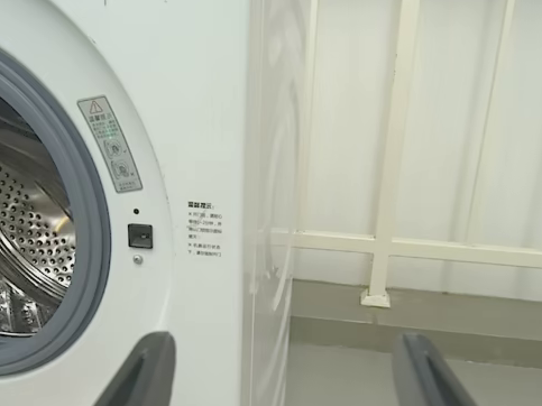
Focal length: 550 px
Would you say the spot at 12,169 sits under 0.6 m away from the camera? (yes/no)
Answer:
No
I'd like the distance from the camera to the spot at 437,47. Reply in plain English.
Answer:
The spot at 437,47 has a depth from the camera of 1.37 m.
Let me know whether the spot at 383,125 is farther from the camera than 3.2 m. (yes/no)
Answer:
No
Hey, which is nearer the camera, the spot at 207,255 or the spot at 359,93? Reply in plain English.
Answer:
Looking at the spot at 207,255 and the spot at 359,93, what sits nearer the lens is the spot at 207,255.
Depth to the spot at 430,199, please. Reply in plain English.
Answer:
The depth of the spot at 430,199 is 1.43 m.
